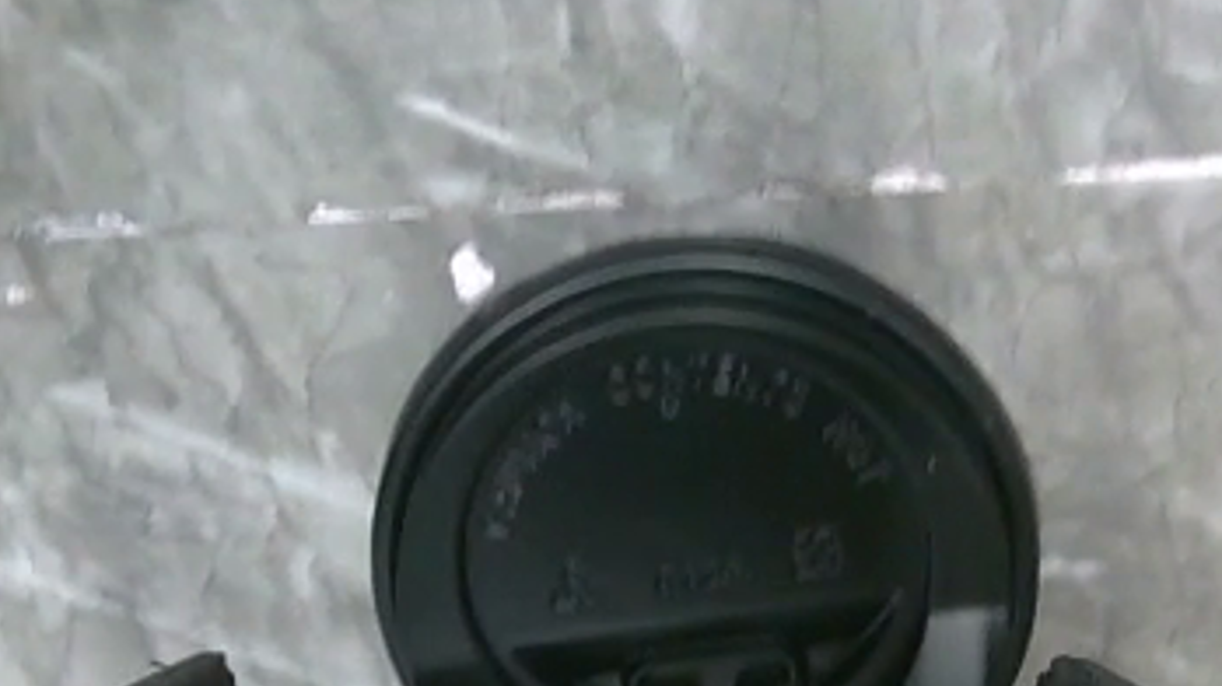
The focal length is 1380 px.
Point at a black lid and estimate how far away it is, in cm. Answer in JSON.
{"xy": [705, 516], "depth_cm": 17.1}
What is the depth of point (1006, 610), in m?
0.174
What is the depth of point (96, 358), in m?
0.185
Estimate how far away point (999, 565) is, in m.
0.173
